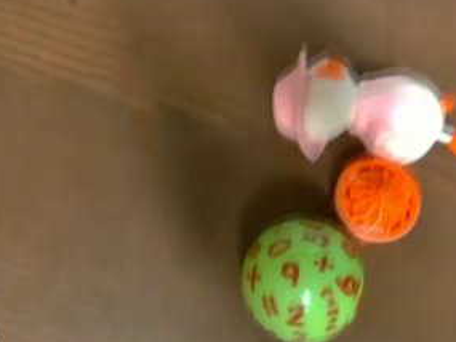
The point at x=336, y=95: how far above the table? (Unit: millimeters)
It's 47 mm up.
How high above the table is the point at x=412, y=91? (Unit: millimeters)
It's 48 mm up.
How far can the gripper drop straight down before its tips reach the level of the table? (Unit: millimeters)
I'd estimate 225 mm.
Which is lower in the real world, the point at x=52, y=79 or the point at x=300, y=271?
It's the point at x=52, y=79.
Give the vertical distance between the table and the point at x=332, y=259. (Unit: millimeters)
It's 64 mm up.
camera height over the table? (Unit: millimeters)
It's 326 mm up.
